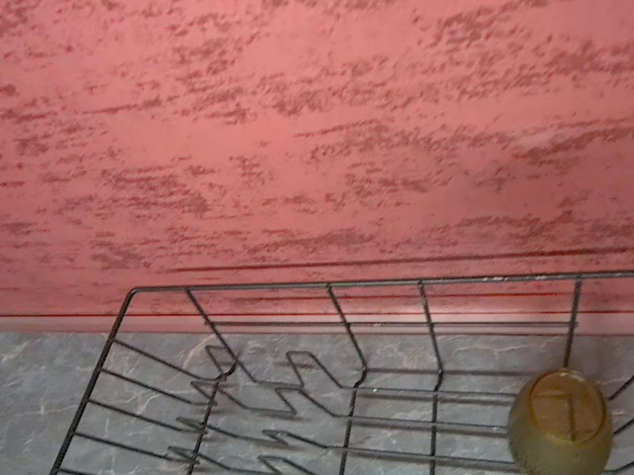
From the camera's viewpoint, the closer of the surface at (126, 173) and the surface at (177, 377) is the surface at (126, 173).
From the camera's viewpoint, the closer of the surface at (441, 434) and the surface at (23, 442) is the surface at (441, 434).
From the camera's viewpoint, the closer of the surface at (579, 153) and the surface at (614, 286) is the surface at (579, 153).
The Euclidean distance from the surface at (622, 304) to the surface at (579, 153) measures 7.6 in.
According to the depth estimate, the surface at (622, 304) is 14.9 in from the camera.
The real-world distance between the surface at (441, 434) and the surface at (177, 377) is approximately 11.8 in.
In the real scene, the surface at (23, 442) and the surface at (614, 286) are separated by 25.4 in, point to point.
